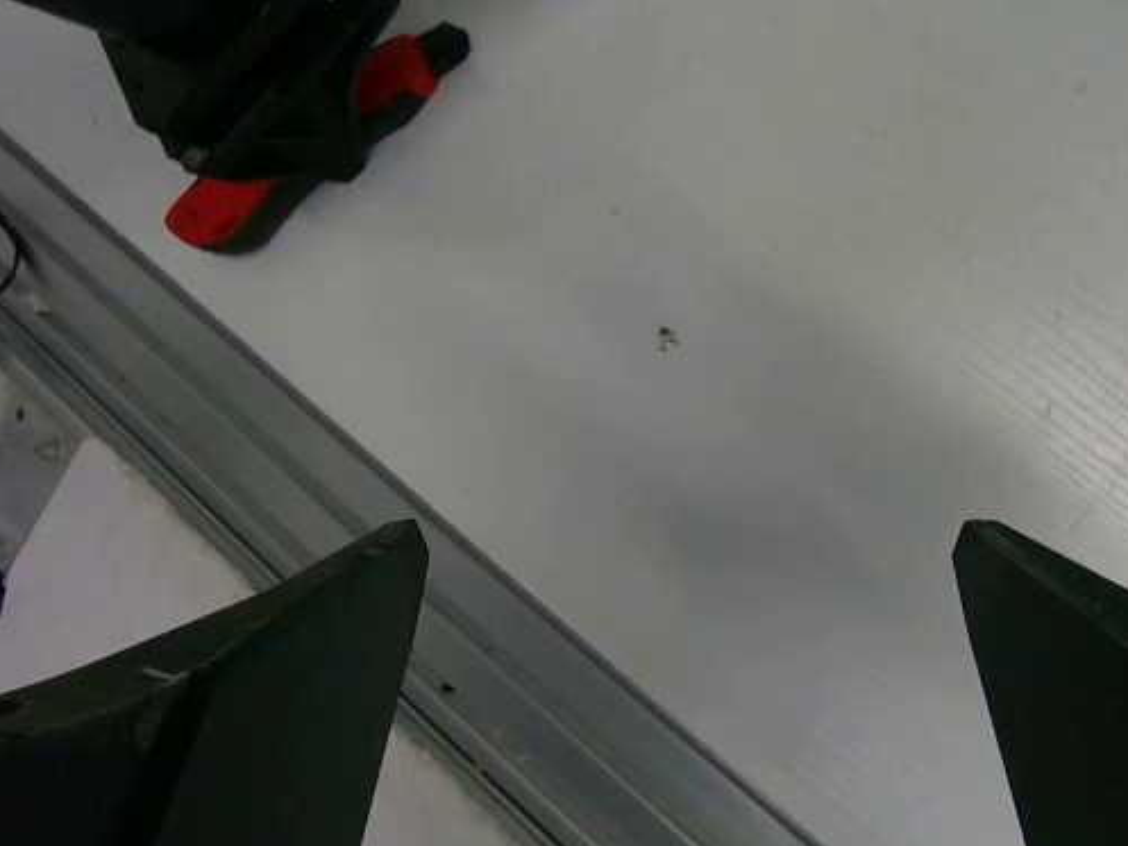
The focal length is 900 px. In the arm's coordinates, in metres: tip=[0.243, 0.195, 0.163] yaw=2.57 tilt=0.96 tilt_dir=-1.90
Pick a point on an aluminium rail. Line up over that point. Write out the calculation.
Aluminium rail: at (532, 695)
Going straight down, the gripper lands at: (854, 503)
Offset right in the picture ~ -0.129 m
Offset up in the picture ~ -0.076 m
Picture right, in the arm's axes = (cos(yaw), sin(yaw)) = (cos(2.57), sin(2.57)) = (-0.841, 0.541)
Picture up, in the arm's axes = (-sin(yaw), cos(yaw)) = (-0.541, -0.841)
Move = offset right * picture right + offset up * picture up = -0.129 * (-0.841, 0.541) + (-0.076) * (-0.541, -0.841) = (0.150, -0.006) m
Goal = tip + move = (0.243, 0.195) + (0.150, -0.006) = (0.393, 0.189) m
Length of the move = sqrt(0.150**2 + (-0.006)**2) = 0.150 m
Lined up before moving (within 0.02 m)? 0.150 >= 0.02, so no
